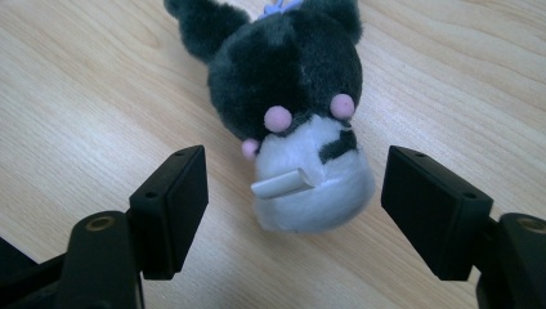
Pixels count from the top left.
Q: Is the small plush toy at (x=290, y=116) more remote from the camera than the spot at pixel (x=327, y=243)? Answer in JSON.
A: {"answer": false}
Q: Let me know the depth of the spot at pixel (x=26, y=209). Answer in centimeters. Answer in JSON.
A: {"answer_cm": 15.1}
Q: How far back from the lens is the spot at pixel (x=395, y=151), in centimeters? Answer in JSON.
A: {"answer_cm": 9.7}
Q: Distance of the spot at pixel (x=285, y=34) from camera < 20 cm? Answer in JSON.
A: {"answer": true}
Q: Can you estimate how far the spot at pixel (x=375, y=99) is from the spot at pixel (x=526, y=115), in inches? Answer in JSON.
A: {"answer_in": 3.4}
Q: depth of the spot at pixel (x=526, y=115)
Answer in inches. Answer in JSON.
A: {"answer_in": 6.3}
